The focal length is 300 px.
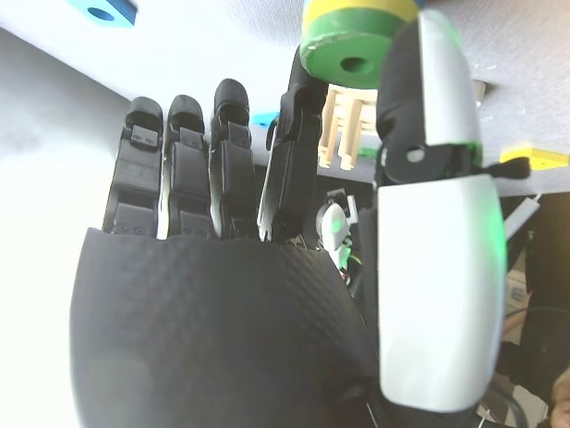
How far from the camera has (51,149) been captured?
0.26 metres

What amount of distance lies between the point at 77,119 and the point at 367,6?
29.8 cm

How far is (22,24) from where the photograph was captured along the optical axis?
0.612 ft

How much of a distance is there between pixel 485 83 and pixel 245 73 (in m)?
0.15

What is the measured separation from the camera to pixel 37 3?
16.1 centimetres

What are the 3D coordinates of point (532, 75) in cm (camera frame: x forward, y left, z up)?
(14.7, -12.9, 7.2)

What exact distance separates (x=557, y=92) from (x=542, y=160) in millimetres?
121

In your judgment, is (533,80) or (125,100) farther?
(125,100)

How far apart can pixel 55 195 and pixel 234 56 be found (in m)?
0.23

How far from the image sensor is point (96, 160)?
311mm

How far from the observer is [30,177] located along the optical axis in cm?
25.1

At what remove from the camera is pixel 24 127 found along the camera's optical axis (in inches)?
9.37

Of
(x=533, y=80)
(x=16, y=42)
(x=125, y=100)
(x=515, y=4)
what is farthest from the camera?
(x=125, y=100)

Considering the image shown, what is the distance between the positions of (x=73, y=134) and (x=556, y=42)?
35.9 cm

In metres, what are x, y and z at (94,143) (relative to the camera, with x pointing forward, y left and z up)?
(0.304, 0.199, 0.073)

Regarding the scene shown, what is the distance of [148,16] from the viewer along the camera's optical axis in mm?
160

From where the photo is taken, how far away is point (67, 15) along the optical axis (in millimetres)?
169

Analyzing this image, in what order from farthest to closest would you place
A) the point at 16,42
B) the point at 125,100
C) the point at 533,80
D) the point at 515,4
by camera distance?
1. the point at 125,100
2. the point at 16,42
3. the point at 533,80
4. the point at 515,4

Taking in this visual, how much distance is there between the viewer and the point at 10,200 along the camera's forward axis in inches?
9.46

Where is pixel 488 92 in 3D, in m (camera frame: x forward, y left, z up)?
(0.174, -0.123, 0.074)

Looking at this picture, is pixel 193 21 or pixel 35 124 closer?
pixel 193 21

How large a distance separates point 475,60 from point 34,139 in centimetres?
33.0
